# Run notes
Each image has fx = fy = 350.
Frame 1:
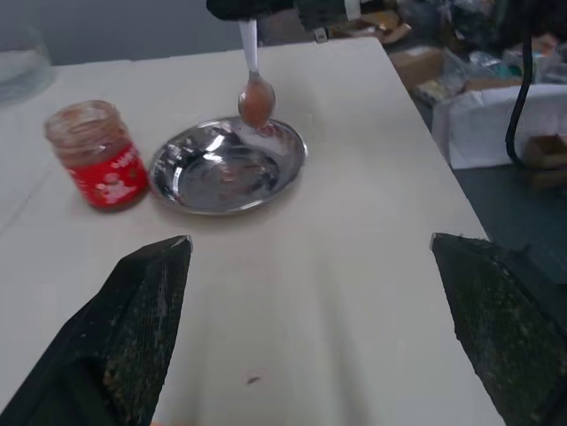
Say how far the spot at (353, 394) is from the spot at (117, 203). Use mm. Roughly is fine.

Approximately 249 mm

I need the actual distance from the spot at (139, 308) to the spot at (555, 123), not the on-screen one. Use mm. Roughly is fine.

Approximately 1500 mm

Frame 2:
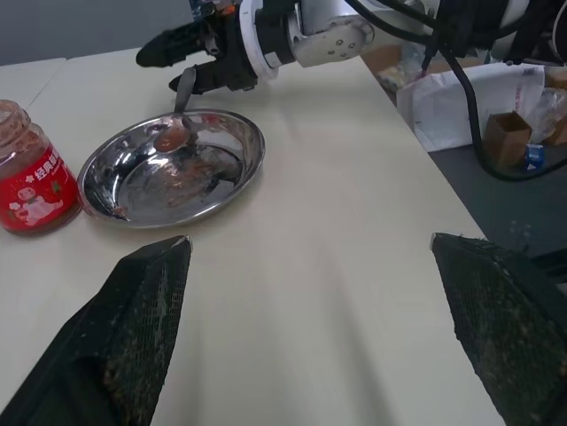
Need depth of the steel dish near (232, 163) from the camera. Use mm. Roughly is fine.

Approximately 287 mm

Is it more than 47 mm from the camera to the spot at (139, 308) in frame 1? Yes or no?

Yes

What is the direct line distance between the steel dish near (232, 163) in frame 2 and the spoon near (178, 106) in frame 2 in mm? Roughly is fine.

Approximately 107 mm

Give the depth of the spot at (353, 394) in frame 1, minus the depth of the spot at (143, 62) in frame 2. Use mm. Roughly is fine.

-138 mm

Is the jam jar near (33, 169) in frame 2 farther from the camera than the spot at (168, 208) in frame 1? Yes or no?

No

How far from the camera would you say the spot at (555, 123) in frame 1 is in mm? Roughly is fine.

Approximately 1174 mm

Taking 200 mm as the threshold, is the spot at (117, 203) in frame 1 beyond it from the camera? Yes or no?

Yes

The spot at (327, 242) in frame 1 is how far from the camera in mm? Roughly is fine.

Approximately 268 mm

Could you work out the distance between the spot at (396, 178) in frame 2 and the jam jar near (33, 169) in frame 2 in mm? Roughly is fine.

Approximately 260 mm

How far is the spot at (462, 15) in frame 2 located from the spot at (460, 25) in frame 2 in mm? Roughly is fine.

Approximately 6 mm

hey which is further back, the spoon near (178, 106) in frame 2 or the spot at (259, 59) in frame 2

The spoon near (178, 106) in frame 2

